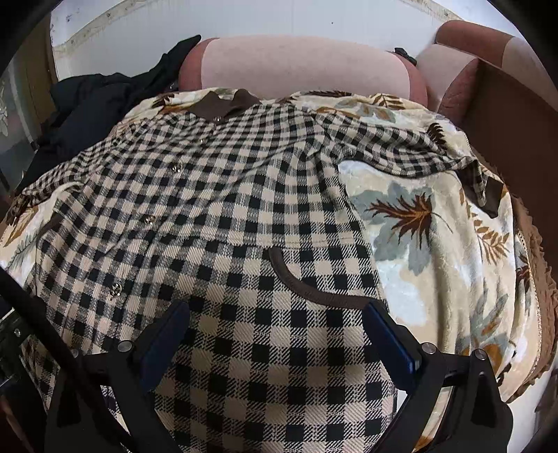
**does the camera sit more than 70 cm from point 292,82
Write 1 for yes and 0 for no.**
0

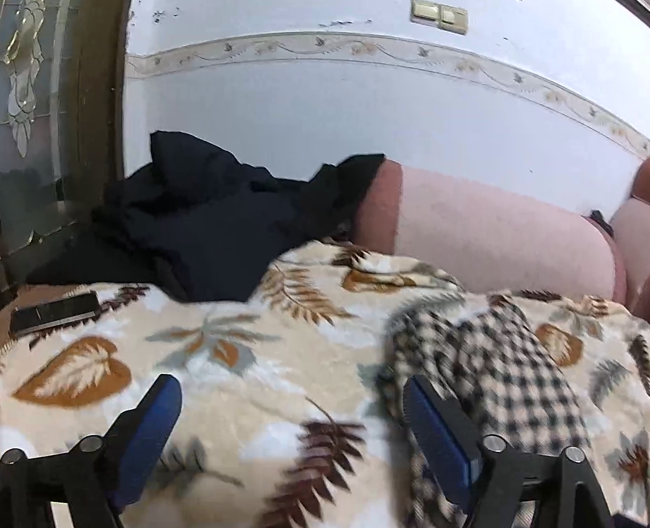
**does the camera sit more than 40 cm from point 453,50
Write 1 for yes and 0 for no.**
1

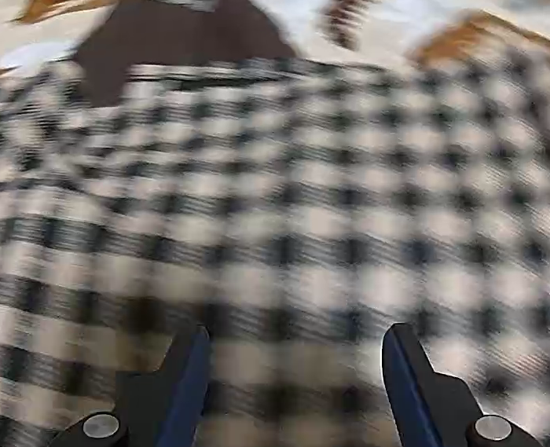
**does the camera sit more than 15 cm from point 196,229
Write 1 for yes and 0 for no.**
1

